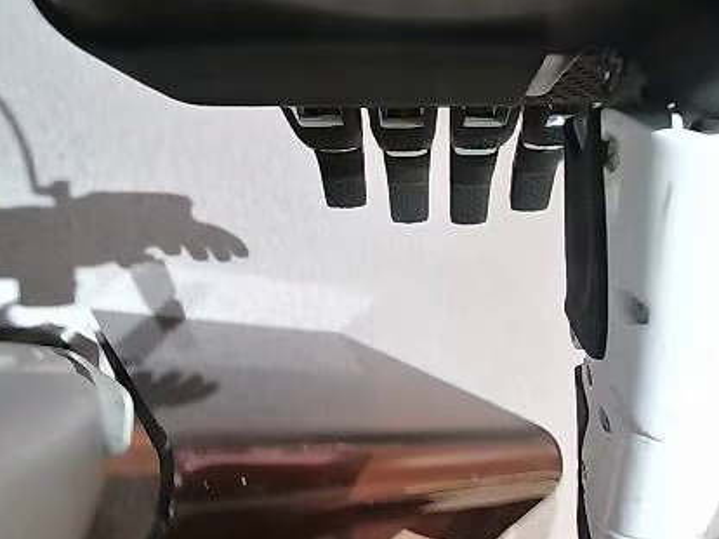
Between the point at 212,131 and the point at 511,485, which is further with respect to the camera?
the point at 212,131

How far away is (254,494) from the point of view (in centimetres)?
24.7

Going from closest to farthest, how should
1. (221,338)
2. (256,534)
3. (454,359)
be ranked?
(256,534) → (221,338) → (454,359)

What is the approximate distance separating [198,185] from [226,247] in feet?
0.195

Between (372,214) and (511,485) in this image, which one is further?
(372,214)

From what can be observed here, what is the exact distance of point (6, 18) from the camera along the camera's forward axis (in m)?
0.470

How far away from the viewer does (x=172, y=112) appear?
1.686 feet

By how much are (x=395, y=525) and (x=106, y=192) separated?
362 mm

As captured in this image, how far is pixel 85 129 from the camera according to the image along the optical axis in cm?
49.0

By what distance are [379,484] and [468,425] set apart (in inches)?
3.09

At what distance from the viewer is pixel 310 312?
563 millimetres

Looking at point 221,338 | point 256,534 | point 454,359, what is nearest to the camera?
point 256,534

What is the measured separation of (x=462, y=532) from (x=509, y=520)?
34mm

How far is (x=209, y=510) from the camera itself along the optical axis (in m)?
0.238

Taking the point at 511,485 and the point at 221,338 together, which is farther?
the point at 221,338

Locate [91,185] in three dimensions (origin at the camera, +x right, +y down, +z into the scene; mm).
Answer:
(-213, -69, 490)

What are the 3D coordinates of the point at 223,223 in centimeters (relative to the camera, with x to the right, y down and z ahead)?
(-11.9, -4.2, 52.7)

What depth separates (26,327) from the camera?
1.551 feet

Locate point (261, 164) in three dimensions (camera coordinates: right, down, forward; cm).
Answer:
(-9.0, -9.9, 54.4)

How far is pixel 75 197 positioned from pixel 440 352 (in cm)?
37.6

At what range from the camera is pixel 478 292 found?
658 mm

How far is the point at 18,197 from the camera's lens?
471 mm

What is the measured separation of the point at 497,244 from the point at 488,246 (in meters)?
0.014
